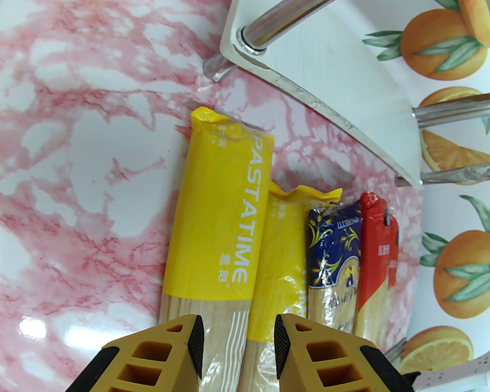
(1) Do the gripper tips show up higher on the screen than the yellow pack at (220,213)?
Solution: No.
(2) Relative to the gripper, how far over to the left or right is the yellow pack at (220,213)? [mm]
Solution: Left: 3 mm.
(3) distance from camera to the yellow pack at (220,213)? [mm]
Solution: ~200 mm.
